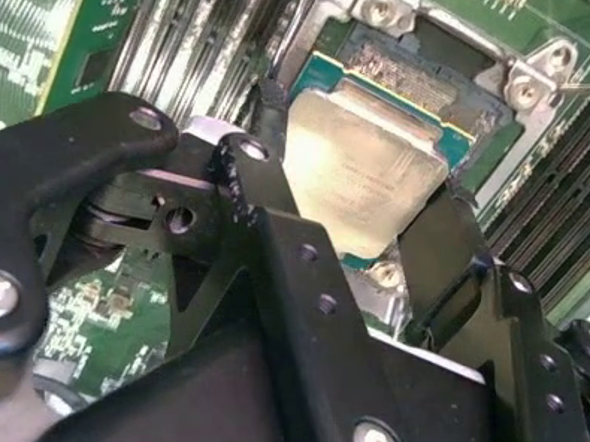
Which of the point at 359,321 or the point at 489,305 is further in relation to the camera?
the point at 489,305

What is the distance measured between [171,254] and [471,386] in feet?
0.18

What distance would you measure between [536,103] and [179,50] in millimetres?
98

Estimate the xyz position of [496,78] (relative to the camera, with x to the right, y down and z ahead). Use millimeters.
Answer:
(55, -39, 159)

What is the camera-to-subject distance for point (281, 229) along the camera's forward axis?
88 mm

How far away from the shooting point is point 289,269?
0.264ft

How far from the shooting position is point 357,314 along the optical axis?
0.261 feet

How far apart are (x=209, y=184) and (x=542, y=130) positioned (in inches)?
4.22

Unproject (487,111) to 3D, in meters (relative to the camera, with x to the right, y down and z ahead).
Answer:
(0.054, -0.031, 0.162)

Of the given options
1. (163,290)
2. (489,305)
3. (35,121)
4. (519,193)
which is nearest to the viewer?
(35,121)

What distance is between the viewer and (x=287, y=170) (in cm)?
14.3

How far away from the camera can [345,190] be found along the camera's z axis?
0.478 ft

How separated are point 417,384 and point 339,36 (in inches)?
4.02

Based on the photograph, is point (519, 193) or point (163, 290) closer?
point (519, 193)

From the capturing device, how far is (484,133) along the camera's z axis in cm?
16.6

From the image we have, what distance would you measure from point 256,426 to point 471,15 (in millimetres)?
126

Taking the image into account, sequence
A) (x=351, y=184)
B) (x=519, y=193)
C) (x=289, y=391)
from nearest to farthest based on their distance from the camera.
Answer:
(x=289, y=391) < (x=351, y=184) < (x=519, y=193)

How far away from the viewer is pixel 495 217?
0.18 meters

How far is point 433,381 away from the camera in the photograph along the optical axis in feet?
0.28

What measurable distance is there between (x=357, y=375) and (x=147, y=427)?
2.4 cm

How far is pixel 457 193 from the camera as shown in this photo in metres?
0.14

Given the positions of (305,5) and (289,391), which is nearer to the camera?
(289,391)

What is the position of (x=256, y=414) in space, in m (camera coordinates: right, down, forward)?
(-0.004, 0.021, 0.067)
